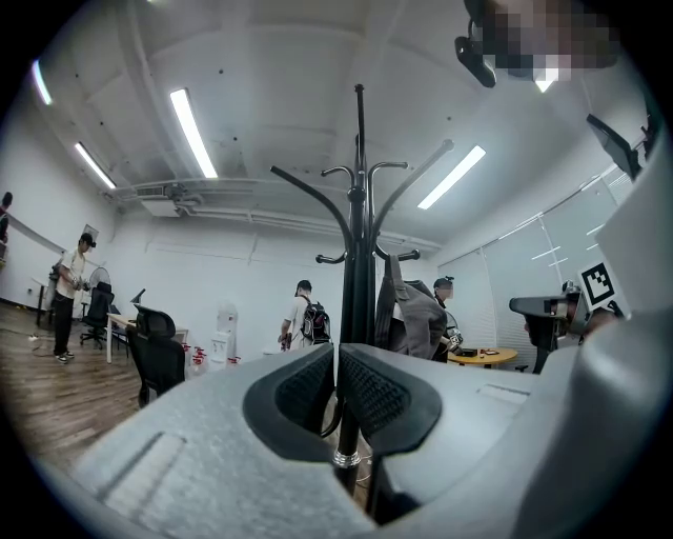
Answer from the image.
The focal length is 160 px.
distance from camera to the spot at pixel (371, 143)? Its depth is about 7.3 ft.
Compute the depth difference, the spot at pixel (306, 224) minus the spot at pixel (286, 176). It's 8.2 ft farther away.
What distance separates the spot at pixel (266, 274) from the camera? That's 8.9 ft.
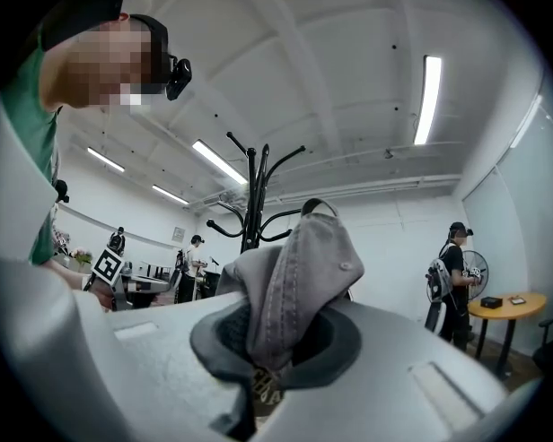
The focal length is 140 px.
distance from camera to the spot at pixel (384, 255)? Its depth is about 6.8 ft.
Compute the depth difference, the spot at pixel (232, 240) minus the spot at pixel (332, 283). It's 13.5 ft farther away.
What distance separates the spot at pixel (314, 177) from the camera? That's 10.4 ft.
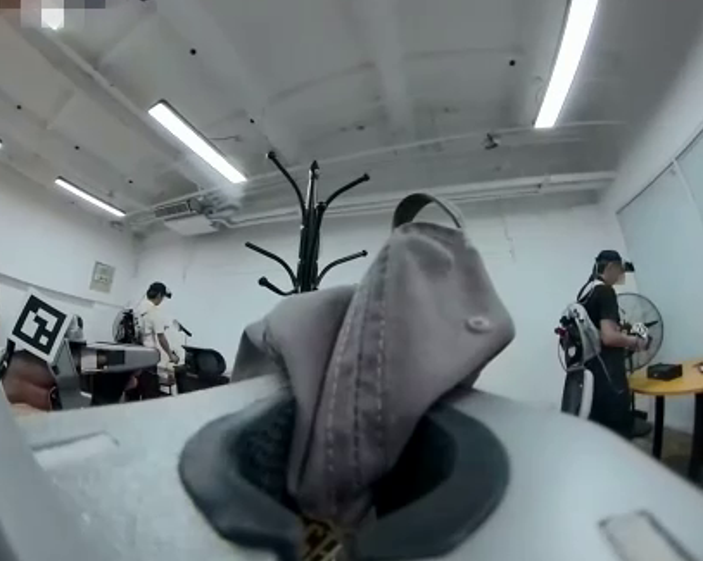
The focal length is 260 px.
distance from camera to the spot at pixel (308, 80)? Its depth is about 7.6 ft.
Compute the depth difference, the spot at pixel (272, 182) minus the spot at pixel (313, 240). It's 9.2 ft farther away.
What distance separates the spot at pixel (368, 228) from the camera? That's 11.4 ft.
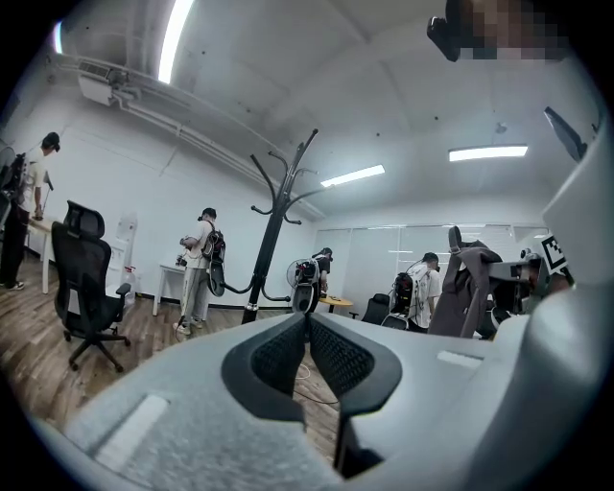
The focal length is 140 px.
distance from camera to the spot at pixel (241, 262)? Its depth is about 9.6 ft.
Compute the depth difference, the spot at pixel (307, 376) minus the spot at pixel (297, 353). It's 3.8 ft farther away.
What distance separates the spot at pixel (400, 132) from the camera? That's 6.6 ft.
